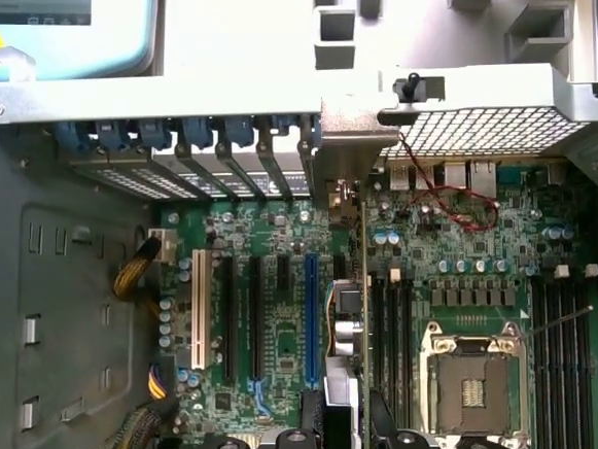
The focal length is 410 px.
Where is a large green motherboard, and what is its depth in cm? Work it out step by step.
Location: (442, 280)
Edge pixels: (162, 332), (597, 314)
Span in the image = sqrt((597 - 162)^2 + (332 - 314)^2) = 435 px
Actual span ≈ 31.6 cm
Depth = focal length * actual span / span in the image = 410 * 31.6 / 435 = 29.8 cm
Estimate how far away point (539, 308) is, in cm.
28.9
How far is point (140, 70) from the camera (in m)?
0.319
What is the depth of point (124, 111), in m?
0.159
